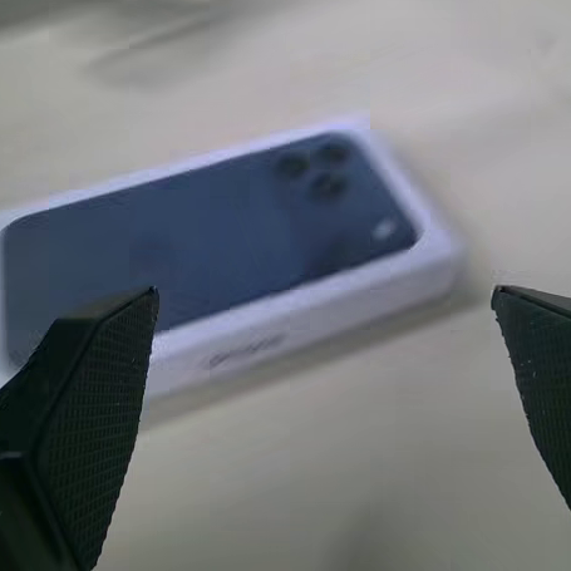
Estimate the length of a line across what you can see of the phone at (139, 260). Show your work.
True span ≈ 14.7 cm
Endpoints: (1, 299), (388, 191)
Span in pixels = √((388 - 1)² + (299 - 191)²) = 402 px
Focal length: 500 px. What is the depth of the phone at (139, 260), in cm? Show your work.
Distance = focal length · true span / span in pixels = 500 · 14.7 / 402 = 18.3 cm
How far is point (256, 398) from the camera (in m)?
0.17
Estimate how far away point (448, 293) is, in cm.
19.2
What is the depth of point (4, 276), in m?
0.17
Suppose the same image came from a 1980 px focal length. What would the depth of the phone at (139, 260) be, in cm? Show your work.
Distance = focal length · true span / span in pixels = 1980 · 14.7 / 402 = 72.4 cm
